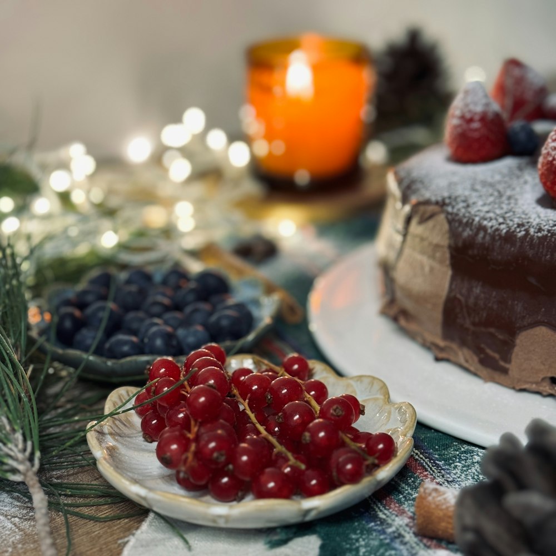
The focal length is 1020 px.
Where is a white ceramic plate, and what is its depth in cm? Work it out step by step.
Position in the image: (247, 512)
Edge pixels: (102, 475), (411, 441)
Size in the image = √((411 - 102)² + (475 - 441)²) = 311 px
Actual size ≈ 10.9 cm
Distance = focal length × actual size / size in the image = 1020 × 10.9 / 311 = 35.7 cm
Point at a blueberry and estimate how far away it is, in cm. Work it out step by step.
Position in the image: (122, 346)
Edge pixels: (104, 348), (140, 344)
Size in the image = √((140 - 104)² + (348 - 344)²) = 36 px
Actual size ≈ 1.5 cm
Distance = focal length × actual size / size in the image = 1020 × 1.5 / 36 = 42.5 cm
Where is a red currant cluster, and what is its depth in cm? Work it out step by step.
Position in the image: (255, 428)
Edge pixels: (135, 403), (391, 457)
Size in the image = √((391 - 135)² + (457 - 403)²) = 262 px
Actual size ≈ 9.2 cm
Distance = focal length × actual size / size in the image = 1020 × 9.2 / 262 = 35.8 cm
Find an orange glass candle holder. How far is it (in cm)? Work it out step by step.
Position in the image: (308, 107)
Edge pixels: (297, 184), (318, 35)
Size in the image = √((318 - 297)² + (184 - 35)²) = 150 px
Actual size ≈ 9.1 cm
Distance = focal length × actual size / size in the image = 1020 × 9.1 / 150 = 61.9 cm
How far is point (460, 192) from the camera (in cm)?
42.7
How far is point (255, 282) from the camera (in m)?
0.50
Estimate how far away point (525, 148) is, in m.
0.45
